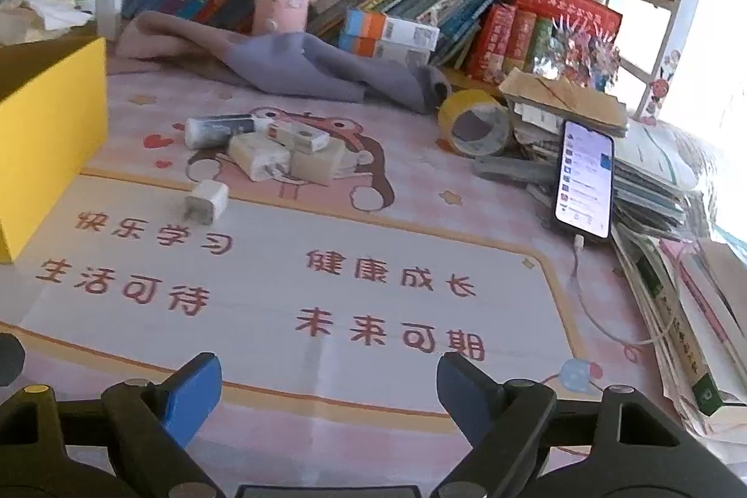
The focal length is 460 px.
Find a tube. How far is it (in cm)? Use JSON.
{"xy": [218, 131], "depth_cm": 45.2}
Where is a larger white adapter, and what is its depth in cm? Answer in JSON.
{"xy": [261, 157], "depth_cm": 41.9}
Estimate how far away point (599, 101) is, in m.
0.55
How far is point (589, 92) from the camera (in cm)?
57.0
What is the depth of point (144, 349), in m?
0.27
